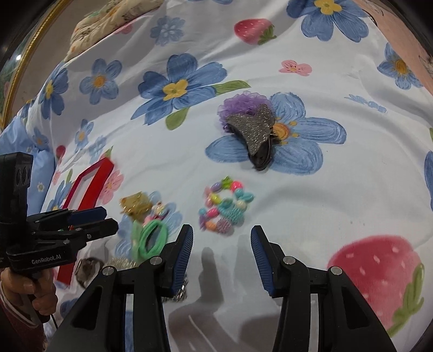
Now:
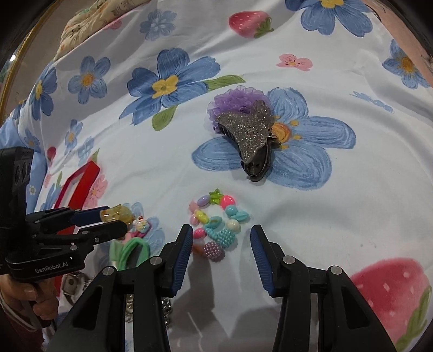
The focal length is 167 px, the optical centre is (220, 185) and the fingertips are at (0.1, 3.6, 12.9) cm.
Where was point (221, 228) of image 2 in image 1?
[231, 208]
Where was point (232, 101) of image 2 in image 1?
[239, 105]
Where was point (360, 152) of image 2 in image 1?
[350, 147]
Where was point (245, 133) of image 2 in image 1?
[251, 131]
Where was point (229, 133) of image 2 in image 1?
[237, 131]
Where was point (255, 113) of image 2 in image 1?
[259, 115]
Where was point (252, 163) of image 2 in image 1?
[257, 155]
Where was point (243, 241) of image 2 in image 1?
[249, 217]
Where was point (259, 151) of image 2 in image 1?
[263, 145]
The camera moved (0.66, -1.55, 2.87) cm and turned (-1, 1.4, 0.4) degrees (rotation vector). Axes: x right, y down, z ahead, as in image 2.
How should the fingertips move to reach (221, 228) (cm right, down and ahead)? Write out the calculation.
Match in image 1: (231, 208)
Lens distortion: small
With the camera's turn undone = (231, 208) rotated by (1, -1.4, -0.4) degrees = (227, 205)
Shift in y = 205 − 228 = -23 px
Pixels from centre = 205 − 185 = 20 px
Depth = (focal length × move down − pixels from centre × move ahead) ÷ shift = (167 × (-1.55) − 20 × 2.87) ÷ (-23) = (-258.85 − 57.4) ÷ (-23) = -316.25 ÷ (-23) = 13.8 cm
Right of the camera = (x − centre x) × depth ÷ focal length = (221 − 220) × 13.8 ÷ 167 = 0.1 cm
Down from the camera = (y − centre y) × depth ÷ focal length = (228 − 185) × 13.8 ÷ 167 = 3.6 cm
From the fingertips = (right, down, depth) − fingertips = (0.1, 3.6, 13.8) − (0.1, 3.6, 12.9) = (0.0, 0.0, 0.9) cm
Between the fingers? maybe
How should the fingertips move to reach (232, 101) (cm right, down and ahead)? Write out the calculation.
Match in image 1: (239, 105)
Lens distortion: small
With the camera's turn undone = (239, 105) rotated by (1, -1.4, -0.4) degrees = (234, 101)
Shift in x = 234 − 232 = 2 px, too small to triangulate
Depth ≈ 18.7 cm
Right of the camera ≈ 1.5 cm
Down from the camera ≈ -10.4 cm
From the fingertips = (right, down, depth) − fingertips = (1.5, -10.4, 18.7) − (0.1, 3.6, 12.9) = (1.4, -14.0, 5.8) cm
Between the fingers? no
